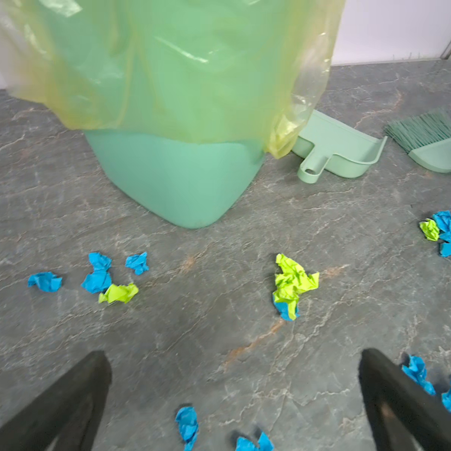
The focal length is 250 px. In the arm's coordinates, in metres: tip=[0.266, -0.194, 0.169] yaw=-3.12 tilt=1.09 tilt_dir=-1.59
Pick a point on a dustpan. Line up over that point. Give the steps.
Dustpan: pixel (333, 155)
Going straight down, the gripper lands at: (210, 397)
Offset right in the image ≈ 0.160 m
Offset up in the image ≈ 0.261 m
Image right, in the arm's axes = (cos(yaw), sin(yaw)) = (cos(-3.12), sin(-3.12)) = (-1.000, -0.022)
Image up, in the arm's axes = (-sin(yaw), cos(yaw)) = (0.022, -1.000)
Move = offset right × image right + offset up × image up = 0.160 × (-1.000, -0.022) + 0.261 × (0.022, -1.000) = (-0.154, -0.265) m
Goal = tip + move = (0.266, -0.194) + (-0.154, -0.265) = (0.112, -0.459) m
Distance to move = √((-0.154)² + (-0.265)²) = 0.306 m
Lined up before the move (within 0.02 m)? 0.306 ≥ 0.02, so no
